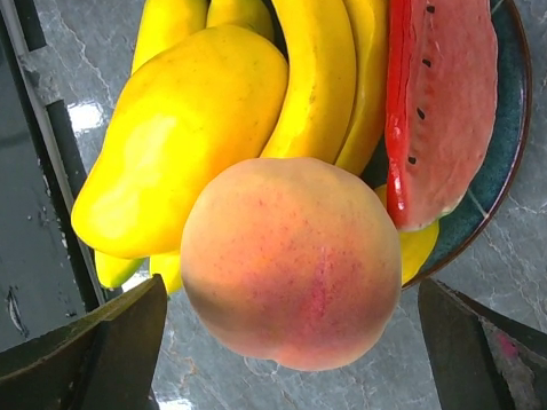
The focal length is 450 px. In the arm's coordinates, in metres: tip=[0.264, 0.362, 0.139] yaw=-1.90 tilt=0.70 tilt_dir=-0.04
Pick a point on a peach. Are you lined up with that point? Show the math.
Peach: pixel (291, 262)
Where the gripper would land, going straight down: (291, 291)
Gap right in the image ≈ 0.002 m
Gap up in the image ≈ 0.012 m
Image right, in the arm's axes = (cos(yaw), sin(yaw)) = (cos(-1.90), sin(-1.90)) = (-0.323, -0.946)
Image up, in the arm's axes = (-sin(yaw), cos(yaw)) = (0.946, -0.323)
Move = gap right × image right + gap up × image up = 0.002 × (-0.323, -0.946) + 0.012 × (0.946, -0.323) = (0.011, -0.006) m
Goal = tip + move = (0.264, 0.362) + (0.011, -0.006) = (0.275, 0.356) m
Length of the move = √(0.011² + (-0.006)²) = 0.013 m
Lined up (within 0.02 m)? 0.013 < 0.02, so yes
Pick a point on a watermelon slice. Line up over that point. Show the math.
Watermelon slice: pixel (443, 79)
Where the gripper would land, going straight down: (291, 291)
Gap right in the image ≈ 0.049 m
Gap up in the image ≈ 0.074 m
Image right, in the arm's axes = (cos(yaw), sin(yaw)) = (cos(-1.90), sin(-1.90)) = (-0.323, -0.946)
Image up, in the arm's axes = (-sin(yaw), cos(yaw)) = (0.946, -0.323)
Move = gap right × image right + gap up × image up = 0.049 × (-0.323, -0.946) + 0.074 × (0.946, -0.323) = (0.054, -0.070) m
Goal = tip + move = (0.264, 0.362) + (0.054, -0.070) = (0.318, 0.292) m
Length of the move = √(0.054² + (-0.070)²) = 0.088 m
Lined up already (within 0.02 m)? 0.088 ≥ 0.02, so no
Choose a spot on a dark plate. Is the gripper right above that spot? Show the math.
Dark plate: pixel (506, 159)
Where the gripper would land, going straight down: (291, 291)
Gap right in the image ≈ 0.082 m
Gap up in the image ≈ 0.041 m
Image right, in the arm's axes = (cos(yaw), sin(yaw)) = (cos(-1.90), sin(-1.90)) = (-0.323, -0.946)
Image up, in the arm's axes = (-sin(yaw), cos(yaw)) = (0.946, -0.323)
Move = gap right × image right + gap up × image up = 0.082 × (-0.323, -0.946) + 0.041 × (0.946, -0.323) = (0.012, -0.091) m
Goal = tip + move = (0.264, 0.362) + (0.012, -0.091) = (0.276, 0.271) m
Length of the move = √(0.012² + (-0.091)²) = 0.092 m
Lined up (within 0.02 m)? 0.092 ≥ 0.02, so no
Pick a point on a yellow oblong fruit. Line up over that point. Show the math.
Yellow oblong fruit: pixel (187, 125)
Where the gripper would land, going straight down: (291, 291)
Gap right in the image ≈ -0.048 m
Gap up in the image ≈ 0.055 m
Image right, in the arm's axes = (cos(yaw), sin(yaw)) = (cos(-1.90), sin(-1.90)) = (-0.323, -0.946)
Image up, in the arm's axes = (-sin(yaw), cos(yaw)) = (0.946, -0.323)
Move = gap right × image right + gap up × image up = -0.048 × (-0.323, -0.946) + 0.055 × (0.946, -0.323) = (0.068, 0.028) m
Goal = tip + move = (0.264, 0.362) + (0.068, 0.028) = (0.332, 0.390) m
Length of the move = √(0.068² + 0.028²) = 0.074 m
Lined up already (within 0.02 m)? 0.074 ≥ 0.02, so no
